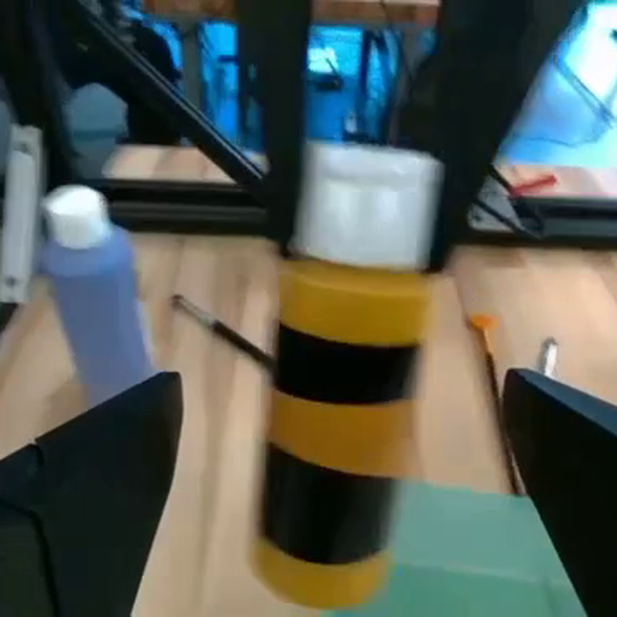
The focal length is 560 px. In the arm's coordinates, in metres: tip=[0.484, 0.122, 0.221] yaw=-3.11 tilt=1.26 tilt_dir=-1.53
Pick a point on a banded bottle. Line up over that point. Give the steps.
Banded bottle: at (352, 429)
Spot straight below the gripper: (358, 398)
Error right in the picture: about -0.002 m
Error up in the picture: about -0.003 m
Picture right, in the arm's axes = (cos(yaw), sin(yaw)) = (cos(-3.11), sin(-3.11)) = (-1.000, -0.032)
Picture up, in the arm's axes = (-sin(yaw), cos(yaw)) = (0.032, -1.000)
Move = error right * picture right + error up * picture up = -0.002 * (-1.000, -0.032) + (-0.003) * (0.032, -1.000) = (0.002, 0.003) m
New position = tip + move = (0.484, 0.122) + (0.002, 0.003) = (0.486, 0.125) m
Distance to move = sqrt(0.002^2 + 0.003^2) = 0.004 m
Lined up before moving (within 0.02 m)? 0.004 < 0.02, so yes
